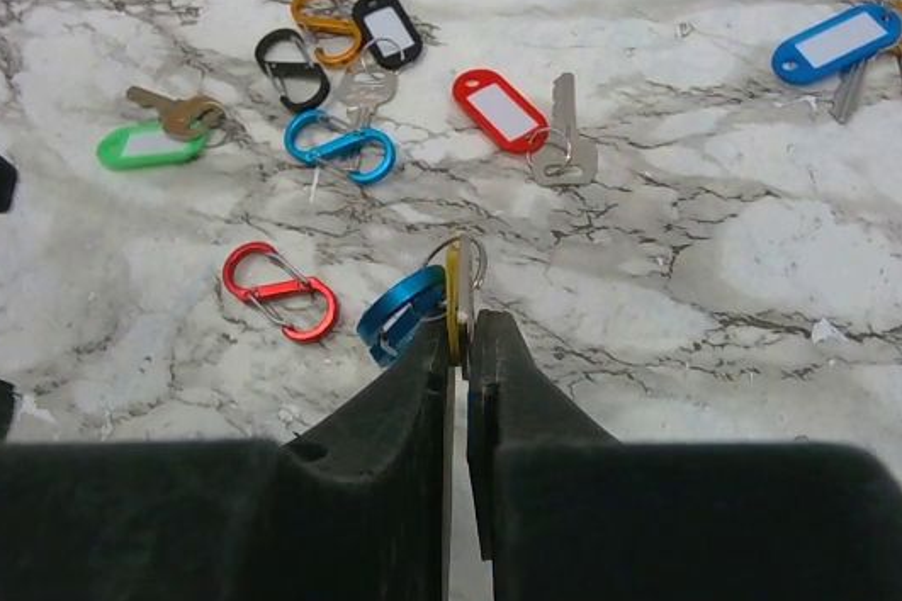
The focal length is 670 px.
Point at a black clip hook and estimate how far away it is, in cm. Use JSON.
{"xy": [310, 68], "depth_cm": 28.3}
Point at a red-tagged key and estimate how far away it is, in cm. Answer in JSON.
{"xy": [501, 111], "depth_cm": 26.6}
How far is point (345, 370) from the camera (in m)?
0.230
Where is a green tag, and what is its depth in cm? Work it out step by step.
Pixel: (135, 145)
Endpoints: (96, 151), (208, 137)
Span in pixels = √((208 - 96)² + (151 - 137)²) = 113 px
True span ≈ 5.0 cm
Distance from the camera = focal length × true span / span in pixels = 670 × 5.0 / 113 = 29.6 cm
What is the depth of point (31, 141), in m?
0.296
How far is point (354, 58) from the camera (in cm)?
28.9
